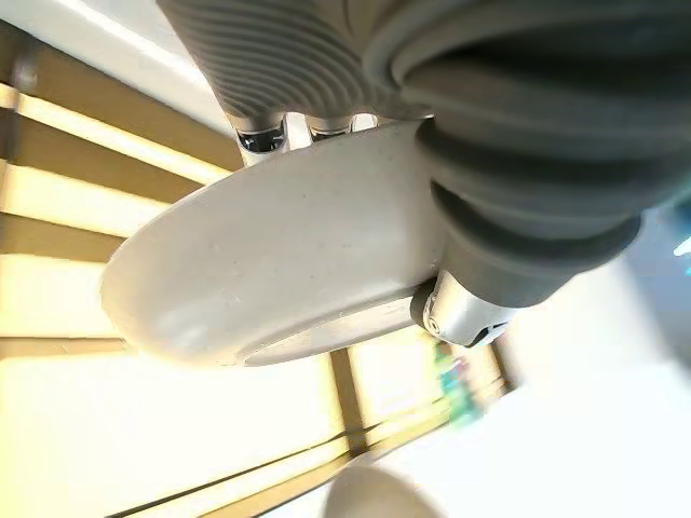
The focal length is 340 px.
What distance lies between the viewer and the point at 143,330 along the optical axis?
10.1 centimetres

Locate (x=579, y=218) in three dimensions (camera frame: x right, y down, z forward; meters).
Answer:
(0.039, -0.010, 0.059)

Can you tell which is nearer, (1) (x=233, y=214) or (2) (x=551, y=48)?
(2) (x=551, y=48)

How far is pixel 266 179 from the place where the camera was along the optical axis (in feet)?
0.284

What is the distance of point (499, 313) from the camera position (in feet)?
0.303

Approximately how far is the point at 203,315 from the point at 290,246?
0.032 m

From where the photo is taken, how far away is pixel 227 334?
9.8 centimetres

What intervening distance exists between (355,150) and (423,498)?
1.374ft

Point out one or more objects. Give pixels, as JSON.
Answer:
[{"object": "plate", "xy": [270, 259]}]

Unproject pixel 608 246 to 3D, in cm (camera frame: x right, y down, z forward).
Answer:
(5.1, -0.6, 6.7)

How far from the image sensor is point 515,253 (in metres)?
0.069

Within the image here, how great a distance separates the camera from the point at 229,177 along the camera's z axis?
0.287ft

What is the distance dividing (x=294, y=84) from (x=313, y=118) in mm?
19

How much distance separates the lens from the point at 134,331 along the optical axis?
0.103 metres

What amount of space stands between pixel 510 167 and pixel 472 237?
0.018 m

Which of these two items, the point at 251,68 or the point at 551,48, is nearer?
the point at 551,48

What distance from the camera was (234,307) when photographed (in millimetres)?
93
